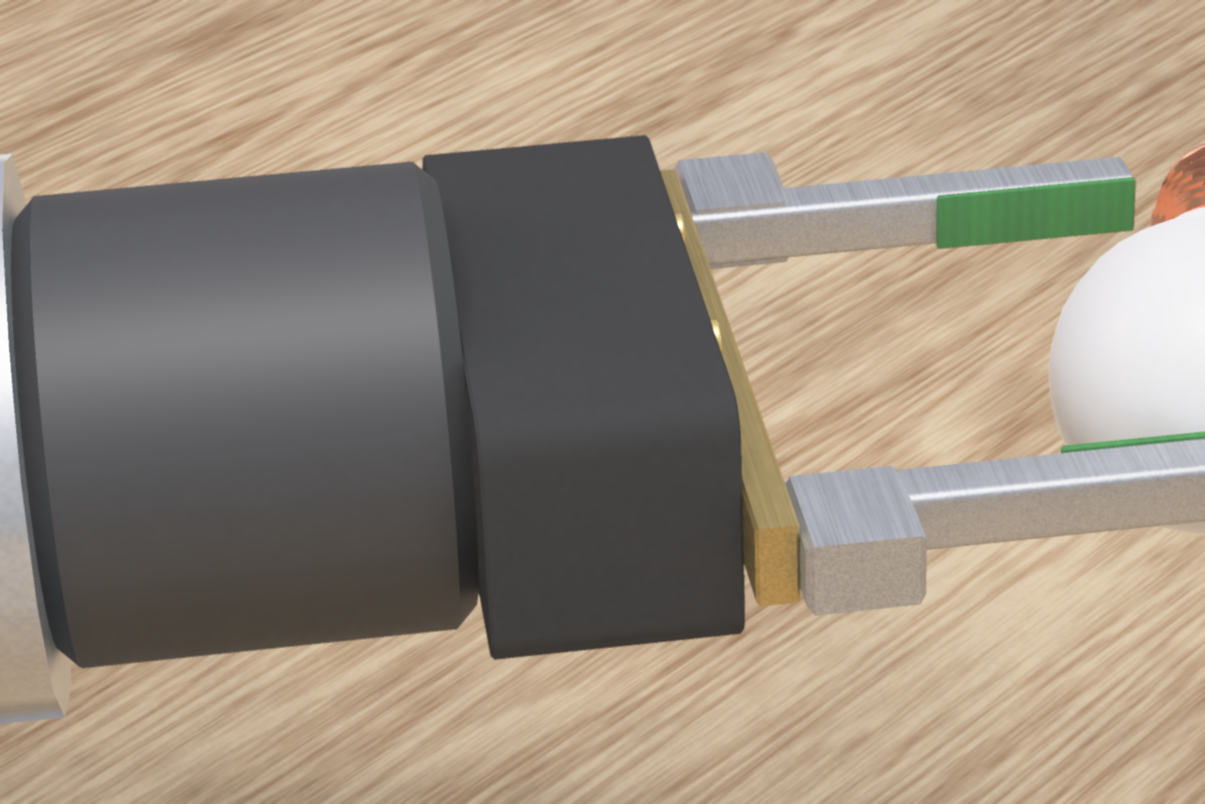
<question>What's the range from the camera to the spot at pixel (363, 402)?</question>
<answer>It's about 45.7 cm away.</answer>
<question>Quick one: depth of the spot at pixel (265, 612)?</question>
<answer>That's 47.0 cm.</answer>
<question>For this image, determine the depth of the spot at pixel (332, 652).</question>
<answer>Roughly 68.7 cm from the viewpoint.</answer>
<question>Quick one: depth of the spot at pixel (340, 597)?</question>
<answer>The spot at pixel (340, 597) sits about 47.0 cm away.</answer>
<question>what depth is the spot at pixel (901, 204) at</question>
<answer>Depth: 53.2 cm.</answer>
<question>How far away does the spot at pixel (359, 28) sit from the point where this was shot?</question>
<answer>Approximately 89.8 cm.</answer>
